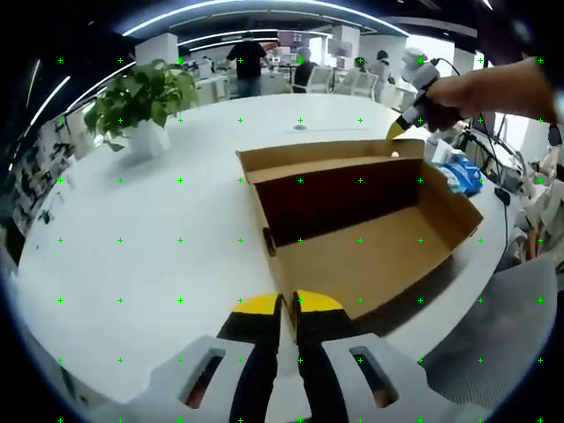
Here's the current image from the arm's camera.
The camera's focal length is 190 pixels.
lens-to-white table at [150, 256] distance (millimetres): 222
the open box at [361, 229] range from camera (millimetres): 250
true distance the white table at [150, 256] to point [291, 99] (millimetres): 924
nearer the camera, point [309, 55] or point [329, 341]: point [329, 341]
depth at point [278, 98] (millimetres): 852
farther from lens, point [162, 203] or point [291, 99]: point [291, 99]
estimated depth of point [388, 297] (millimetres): 174
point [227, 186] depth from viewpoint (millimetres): 334
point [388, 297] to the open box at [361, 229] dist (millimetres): 106
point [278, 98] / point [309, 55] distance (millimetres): 2185
